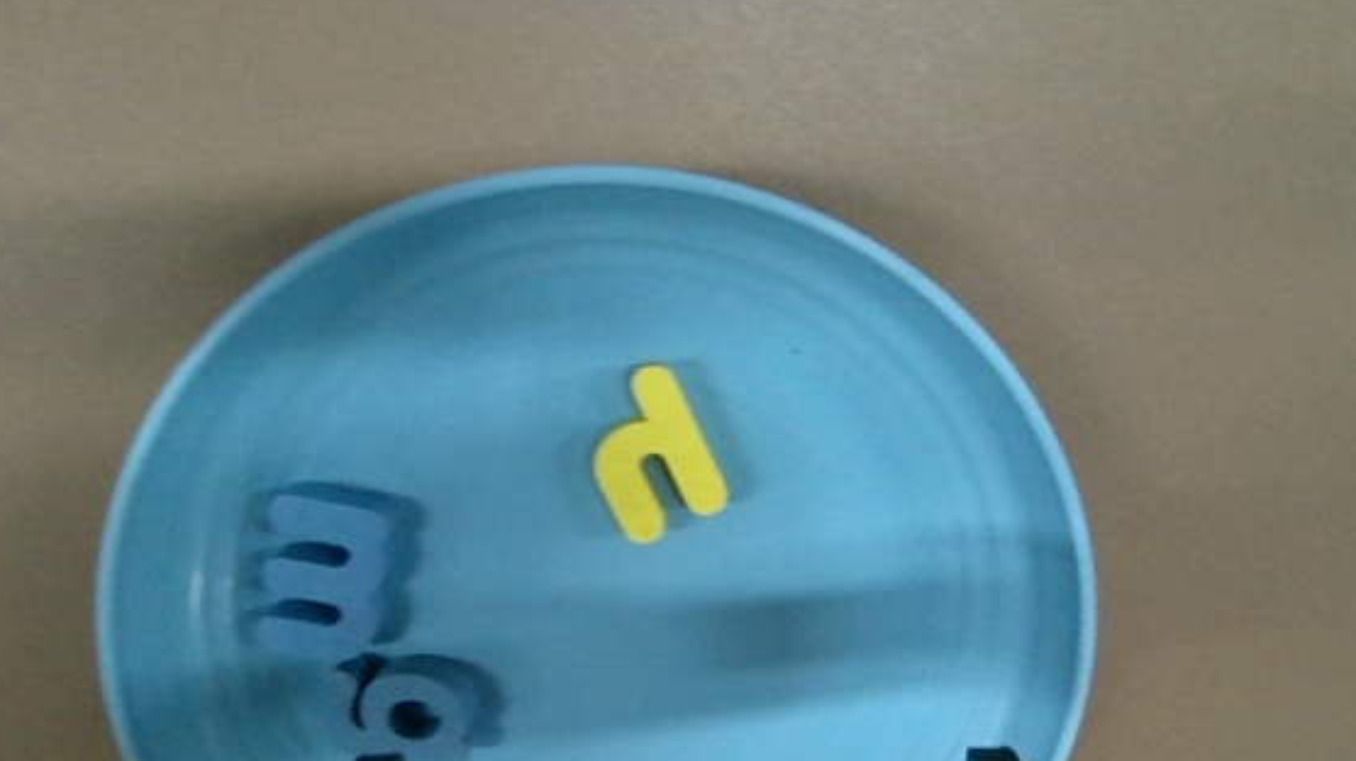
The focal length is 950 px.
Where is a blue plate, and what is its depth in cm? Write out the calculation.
Position in the image: (940, 442)
Edge pixels: (98, 584), (1093, 584)
Apparent size = 1093 - 98 = 995 px
True size ~ 19.2 cm
Depth = focal length * true size / apparent size = 950 * 19.2 / 995 = 18.3 cm
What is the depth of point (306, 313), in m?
0.173
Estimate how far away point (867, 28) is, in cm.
18.4
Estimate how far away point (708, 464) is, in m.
0.195
